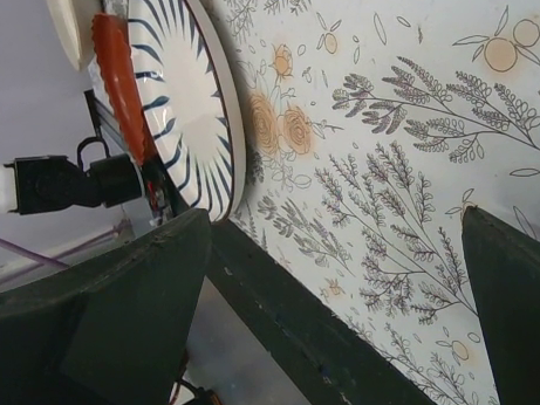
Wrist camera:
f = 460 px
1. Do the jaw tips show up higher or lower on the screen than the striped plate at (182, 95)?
lower
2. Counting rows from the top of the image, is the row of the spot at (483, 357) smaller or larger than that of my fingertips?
larger
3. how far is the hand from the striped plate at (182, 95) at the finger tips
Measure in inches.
10.7
